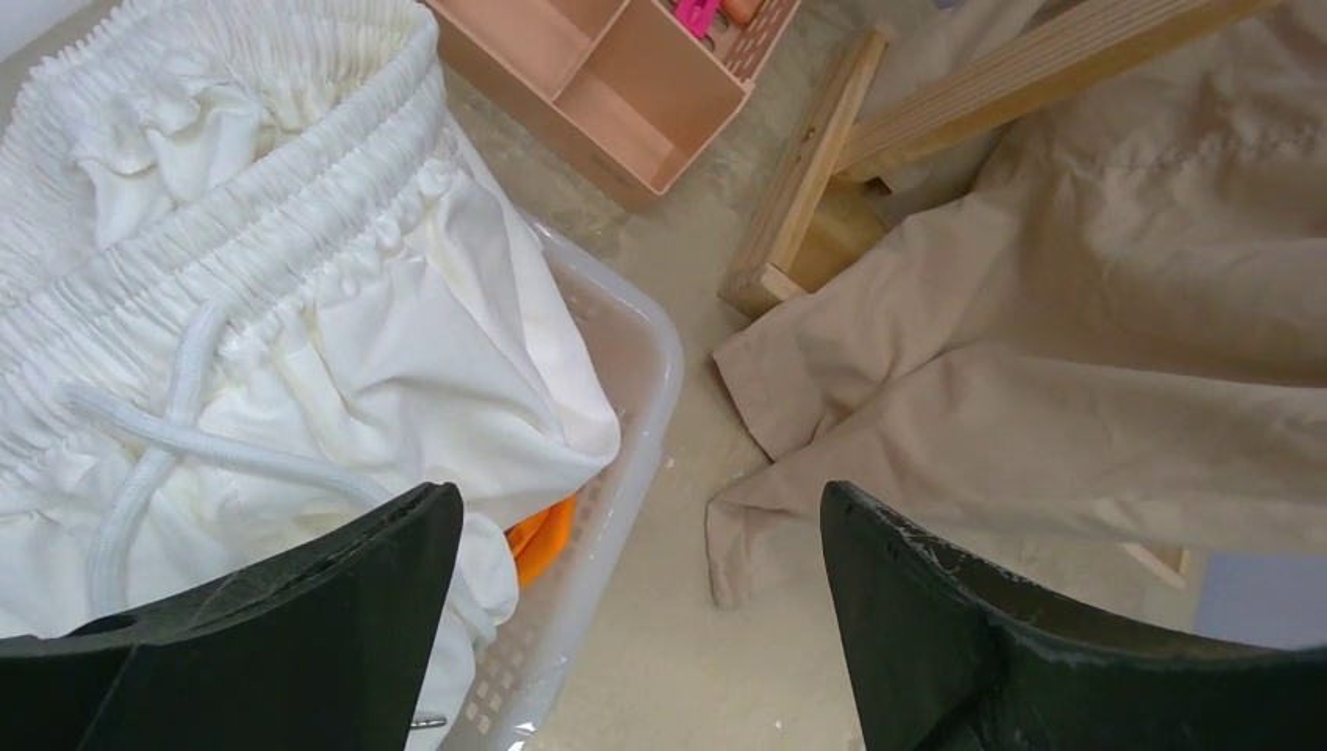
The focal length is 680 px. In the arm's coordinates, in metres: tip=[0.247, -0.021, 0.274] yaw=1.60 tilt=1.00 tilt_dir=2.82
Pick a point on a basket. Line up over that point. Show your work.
Basket: at (634, 377)
Where the gripper would land: (508, 471)
Gap right in the picture ≈ 0.081 m
Gap up in the picture ≈ 0.043 m
Picture right, in the arm's axes = (cos(yaw), sin(yaw)) = (cos(1.60), sin(1.60)) = (-0.029, 1.000)
Picture up, in the arm's axes = (-sin(yaw), cos(yaw)) = (-1.000, -0.029)
Move = gap right × picture right + gap up × picture up = 0.081 × (-0.029, 1.000) + 0.043 × (-1.000, -0.029) = (-0.045, 0.080) m
Target = tip + move = (0.247, -0.021) + (-0.045, 0.080) = (0.202, 0.059) m
Distance to move = √((-0.045)² + 0.080²) = 0.092 m
Lined up already (within 0.02 m)? 0.092 ≥ 0.02, so no
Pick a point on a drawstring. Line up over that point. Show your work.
Drawstring: at (188, 440)
Where the gripper would land: (508, 471)
Gap right in the picture ≈ -0.089 m
Gap up in the picture ≈ 0.012 m
Picture right, in the arm's axes = (cos(yaw), sin(yaw)) = (cos(1.60), sin(1.60)) = (-0.029, 1.000)
Picture up, in the arm's axes = (-sin(yaw), cos(yaw)) = (-1.000, -0.029)
Move = gap right × picture right + gap up × picture up = -0.089 × (-0.029, 1.000) + 0.012 × (-1.000, -0.029) = (-0.009, -0.089) m
Target = tip + move = (0.247, -0.021) + (-0.009, -0.089) = (0.238, -0.110) m
Distance to move = √((-0.009)² + (-0.089)²) = 0.089 m
Lined up already (within 0.02 m)? 0.089 ≥ 0.02, so no
